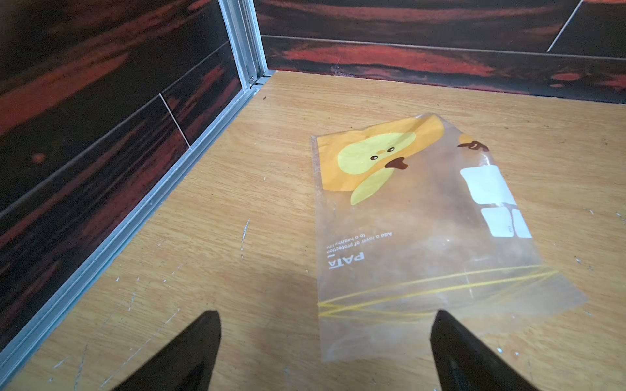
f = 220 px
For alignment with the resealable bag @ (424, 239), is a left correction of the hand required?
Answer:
no
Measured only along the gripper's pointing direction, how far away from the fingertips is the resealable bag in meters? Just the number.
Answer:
0.086
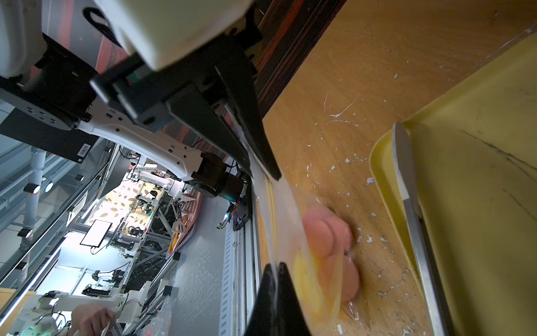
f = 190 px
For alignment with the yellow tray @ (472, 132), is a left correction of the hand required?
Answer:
no
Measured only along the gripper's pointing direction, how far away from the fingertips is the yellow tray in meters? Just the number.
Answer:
0.100
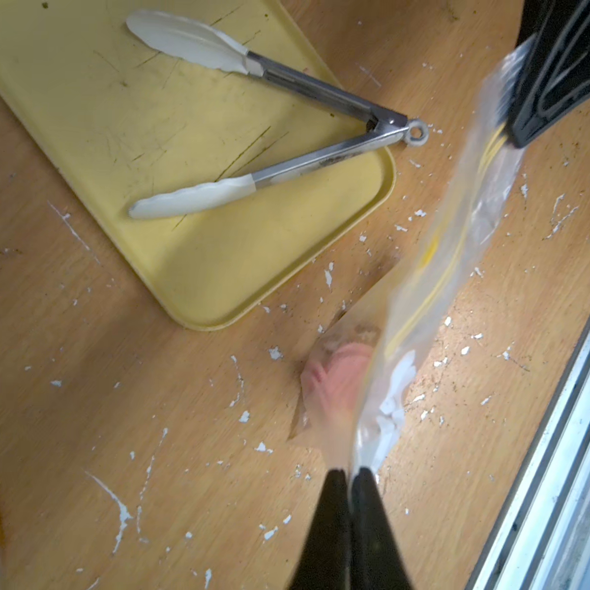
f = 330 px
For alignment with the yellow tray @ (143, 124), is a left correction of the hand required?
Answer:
yes
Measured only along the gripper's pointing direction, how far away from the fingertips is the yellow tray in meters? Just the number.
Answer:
0.234
